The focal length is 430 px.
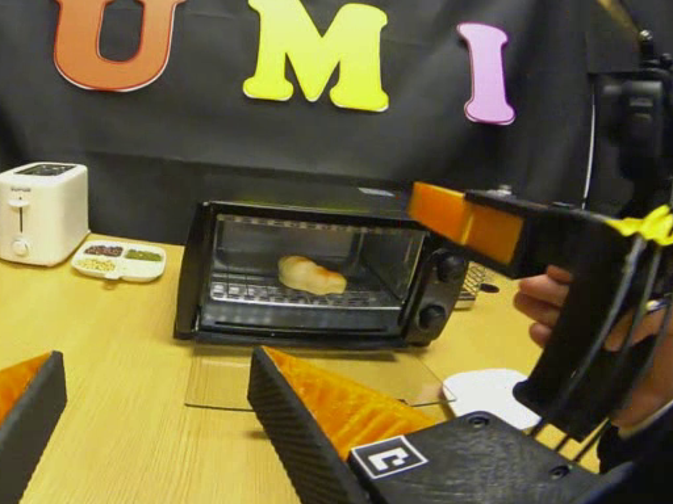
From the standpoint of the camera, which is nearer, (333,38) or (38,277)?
(38,277)

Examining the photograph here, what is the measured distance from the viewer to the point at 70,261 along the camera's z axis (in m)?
0.538

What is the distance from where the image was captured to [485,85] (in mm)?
924

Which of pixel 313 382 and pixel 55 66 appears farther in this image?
pixel 55 66

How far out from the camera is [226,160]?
0.808 metres

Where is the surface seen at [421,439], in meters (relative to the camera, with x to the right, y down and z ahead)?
(0.025, 0.051, 0.092)

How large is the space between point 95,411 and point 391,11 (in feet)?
3.295

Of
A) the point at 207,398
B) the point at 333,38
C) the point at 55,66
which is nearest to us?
the point at 207,398

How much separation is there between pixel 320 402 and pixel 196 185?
767 mm

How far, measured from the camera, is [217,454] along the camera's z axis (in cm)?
28.7

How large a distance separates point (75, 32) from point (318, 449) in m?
0.918

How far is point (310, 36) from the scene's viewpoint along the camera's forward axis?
2.598 feet

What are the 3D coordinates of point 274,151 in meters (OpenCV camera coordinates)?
(-0.123, -0.232, 0.832)

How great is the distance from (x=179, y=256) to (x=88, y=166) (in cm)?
31.0

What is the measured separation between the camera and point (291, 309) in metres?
0.481

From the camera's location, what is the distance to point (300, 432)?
10.9 cm

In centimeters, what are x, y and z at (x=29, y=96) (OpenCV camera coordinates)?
(-59.6, -34.9, 61.5)

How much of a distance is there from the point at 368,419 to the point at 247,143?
0.784m

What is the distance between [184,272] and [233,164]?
478 millimetres

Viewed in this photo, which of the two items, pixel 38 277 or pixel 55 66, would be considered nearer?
pixel 38 277

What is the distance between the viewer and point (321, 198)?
476 mm

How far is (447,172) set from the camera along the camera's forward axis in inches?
37.70

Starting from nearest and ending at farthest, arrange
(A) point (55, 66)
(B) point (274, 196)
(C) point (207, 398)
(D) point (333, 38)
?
(C) point (207, 398), (B) point (274, 196), (A) point (55, 66), (D) point (333, 38)
